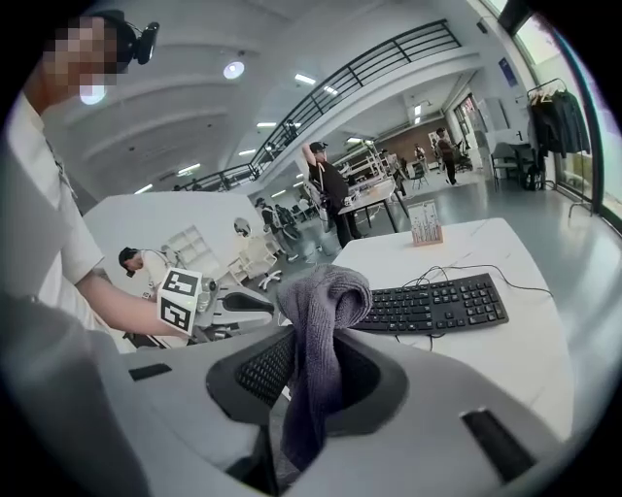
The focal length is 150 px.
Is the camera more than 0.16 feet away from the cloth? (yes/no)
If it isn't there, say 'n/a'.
yes
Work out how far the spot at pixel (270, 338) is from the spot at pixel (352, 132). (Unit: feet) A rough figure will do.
17 feet
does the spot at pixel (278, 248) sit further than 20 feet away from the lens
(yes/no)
no
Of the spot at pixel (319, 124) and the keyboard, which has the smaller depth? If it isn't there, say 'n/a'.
the keyboard
